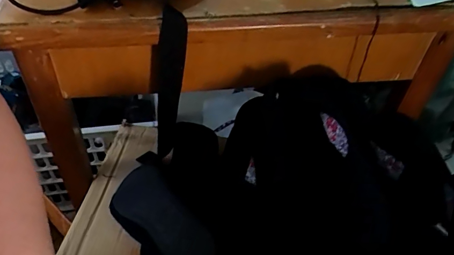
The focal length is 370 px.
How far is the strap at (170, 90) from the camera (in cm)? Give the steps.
Endpoints: (176, 8), (160, 158)
Physical span ≈ 21.4 cm
Span in pixels = √((176 − 160)² + (158 − 8)²) = 151 px
Depth = focal length × physical span / span in pixels = 370 × 21.4 / 151 = 52.4 cm
